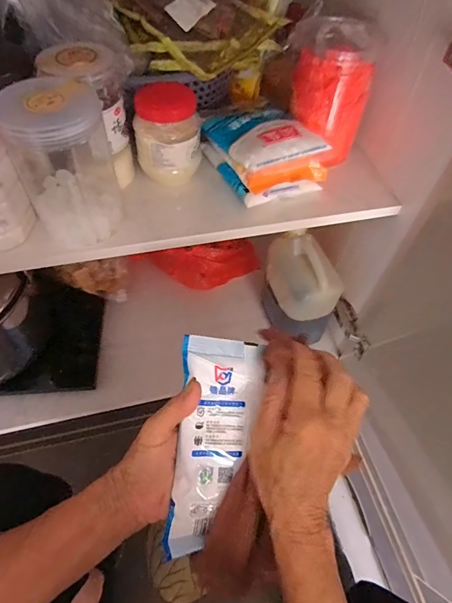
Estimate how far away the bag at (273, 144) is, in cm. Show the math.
Edge pixels: (201, 128), (330, 147)
Actual span ≈ 16.6 cm
Apparent span = √((330 − 201)² + (147 − 128)²) = 130 px
Focal length ≈ 380 px
Depth = focal length × actual span / apparent span = 380 × 16.6 / 130 = 48.5 cm
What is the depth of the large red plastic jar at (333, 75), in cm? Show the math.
Edge pixels: (356, 15), (325, 166)
Actual span ≈ 21.0 cm
Apparent span = √((356 − 325)² + (166 − 15)²) = 154 px
Depth = focal length × actual span / apparent span = 380 × 21.0 / 154 = 51.8 cm
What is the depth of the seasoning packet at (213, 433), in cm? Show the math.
Edge pixels: (217, 337), (196, 552)
Actual span ≈ 17.7 cm
Apparent span = √((217 − 196)² + (552 − 337)²) = 216 px
Depth = focal length × actual span / apparent span = 380 × 17.7 / 216 = 31.1 cm
